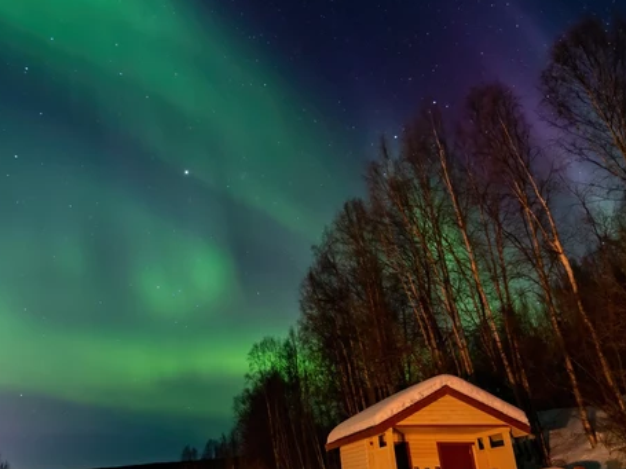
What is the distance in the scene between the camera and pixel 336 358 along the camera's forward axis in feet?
123

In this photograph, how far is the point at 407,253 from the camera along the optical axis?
3167 cm

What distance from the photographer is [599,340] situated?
25.9 meters

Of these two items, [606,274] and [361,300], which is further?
[361,300]

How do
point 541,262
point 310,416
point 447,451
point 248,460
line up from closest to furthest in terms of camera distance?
1. point 447,451
2. point 541,262
3. point 310,416
4. point 248,460

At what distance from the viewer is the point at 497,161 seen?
29153 mm

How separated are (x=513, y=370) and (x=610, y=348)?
5.49 m

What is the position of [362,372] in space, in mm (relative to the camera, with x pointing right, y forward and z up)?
(2446, 34728, -8156)

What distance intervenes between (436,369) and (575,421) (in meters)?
6.86

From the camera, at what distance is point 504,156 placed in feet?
95.1

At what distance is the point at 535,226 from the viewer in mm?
28115

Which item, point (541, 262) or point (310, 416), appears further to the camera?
point (310, 416)

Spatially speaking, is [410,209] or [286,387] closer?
[410,209]

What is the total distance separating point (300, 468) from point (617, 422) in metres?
24.2

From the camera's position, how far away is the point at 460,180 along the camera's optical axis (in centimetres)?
3122

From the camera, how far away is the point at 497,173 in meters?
29.2

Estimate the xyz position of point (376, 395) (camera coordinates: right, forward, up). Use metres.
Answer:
(3.10, 33.39, -9.12)

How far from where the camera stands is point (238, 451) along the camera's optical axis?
70130 mm

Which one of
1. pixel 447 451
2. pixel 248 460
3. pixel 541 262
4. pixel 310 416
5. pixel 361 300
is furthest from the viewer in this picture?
pixel 248 460

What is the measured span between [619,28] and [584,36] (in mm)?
1098

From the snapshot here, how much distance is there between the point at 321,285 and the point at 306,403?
11587 mm

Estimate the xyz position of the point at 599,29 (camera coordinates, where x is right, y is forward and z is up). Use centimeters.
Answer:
(1032, 2461, 774)

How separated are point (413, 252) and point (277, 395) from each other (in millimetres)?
23033
